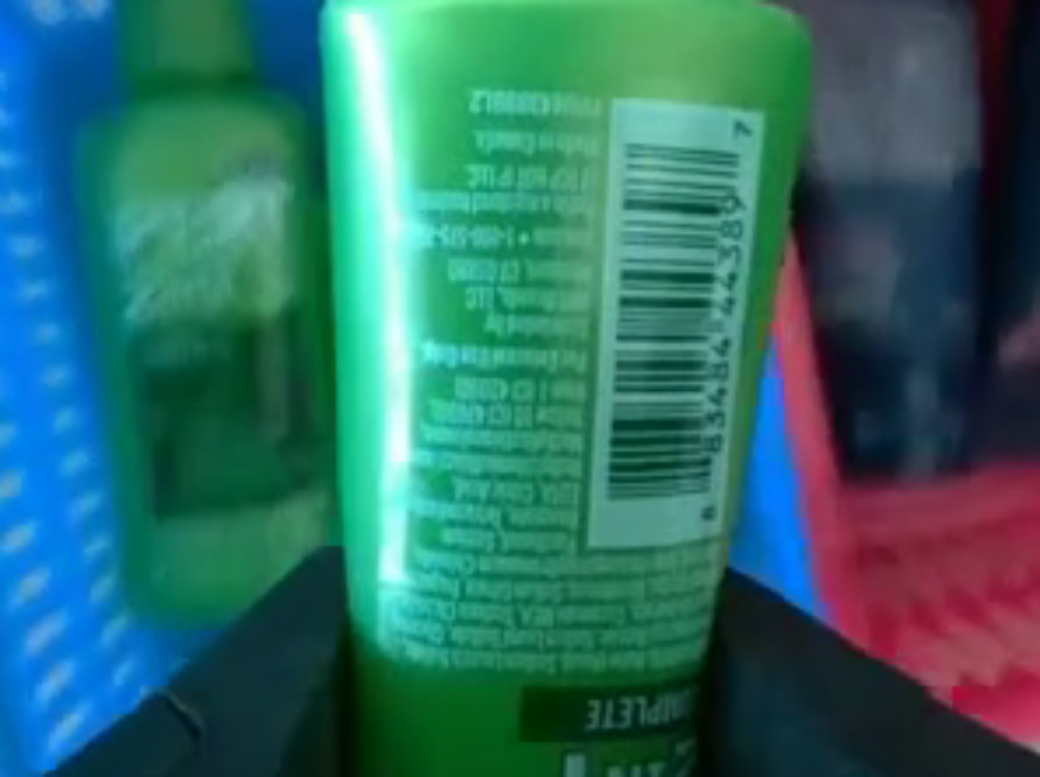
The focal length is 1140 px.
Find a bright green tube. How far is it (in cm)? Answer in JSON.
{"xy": [565, 320], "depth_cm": 7.4}
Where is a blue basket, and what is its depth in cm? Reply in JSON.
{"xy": [29, 148], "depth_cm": 17.4}
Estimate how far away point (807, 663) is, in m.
0.080
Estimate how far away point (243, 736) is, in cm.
6.9
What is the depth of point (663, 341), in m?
0.075
